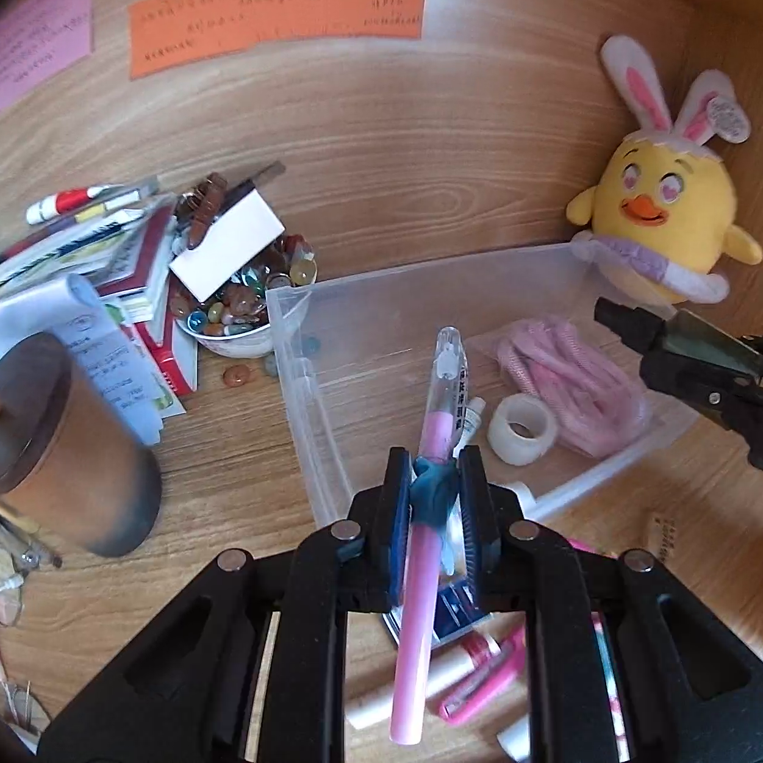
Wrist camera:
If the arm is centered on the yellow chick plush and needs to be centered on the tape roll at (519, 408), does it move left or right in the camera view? left
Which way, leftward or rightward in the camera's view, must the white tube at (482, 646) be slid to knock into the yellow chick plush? rightward
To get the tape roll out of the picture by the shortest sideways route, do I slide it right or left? right
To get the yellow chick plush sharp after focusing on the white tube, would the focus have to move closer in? no
